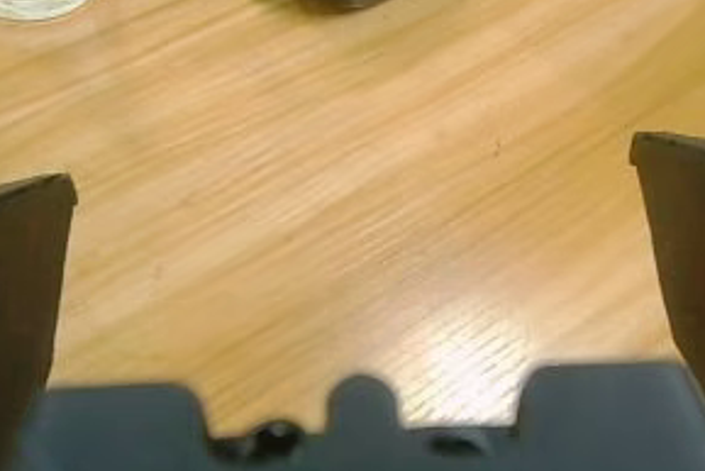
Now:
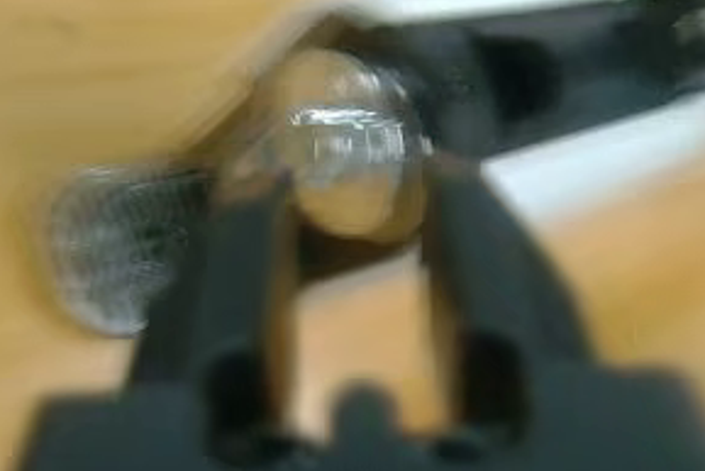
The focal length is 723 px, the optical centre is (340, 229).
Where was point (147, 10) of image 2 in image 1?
out of view
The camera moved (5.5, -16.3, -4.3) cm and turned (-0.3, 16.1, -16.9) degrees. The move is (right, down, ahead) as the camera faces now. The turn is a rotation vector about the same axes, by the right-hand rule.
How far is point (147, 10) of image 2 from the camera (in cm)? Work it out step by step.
Match in image 1: out of view, so can't triangulate
Estimated depth ≈ 41.3 cm
